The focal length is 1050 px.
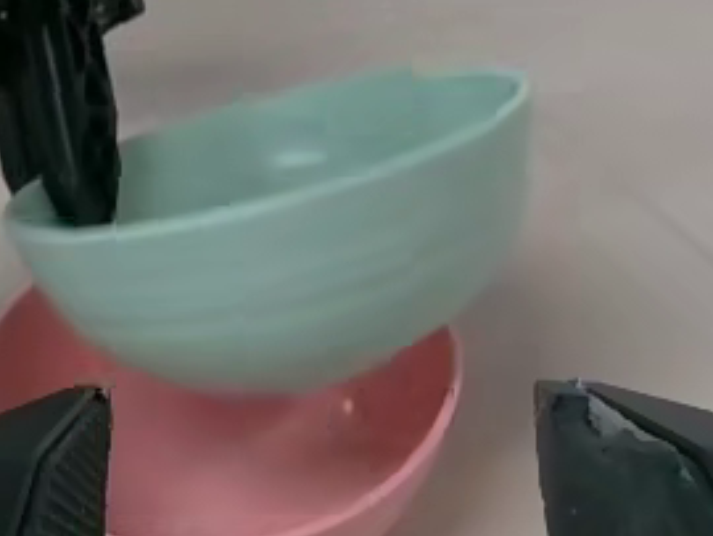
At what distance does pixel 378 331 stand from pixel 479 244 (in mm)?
31

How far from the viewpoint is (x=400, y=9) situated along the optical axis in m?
0.577

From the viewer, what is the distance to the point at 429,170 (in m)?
0.227

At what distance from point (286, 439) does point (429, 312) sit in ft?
0.303

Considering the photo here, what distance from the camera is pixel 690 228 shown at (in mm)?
423

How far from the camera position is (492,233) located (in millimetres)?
249

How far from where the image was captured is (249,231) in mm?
216

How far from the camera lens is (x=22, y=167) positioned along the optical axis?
0.920 feet

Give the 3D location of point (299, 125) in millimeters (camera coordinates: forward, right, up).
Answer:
(327, -18, 44)

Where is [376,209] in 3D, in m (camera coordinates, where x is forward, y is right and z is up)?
(0.223, 0.004, 0.012)

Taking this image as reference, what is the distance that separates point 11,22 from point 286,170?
96 millimetres

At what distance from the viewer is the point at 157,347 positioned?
23.6 cm

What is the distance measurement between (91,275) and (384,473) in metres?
0.115

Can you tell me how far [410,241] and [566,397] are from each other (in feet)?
0.433

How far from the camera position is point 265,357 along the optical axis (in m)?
0.235

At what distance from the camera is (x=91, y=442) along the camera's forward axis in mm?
89

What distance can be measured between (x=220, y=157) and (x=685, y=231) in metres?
0.197

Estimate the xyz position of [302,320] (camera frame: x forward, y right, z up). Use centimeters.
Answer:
(22.9, -1.2, -1.2)
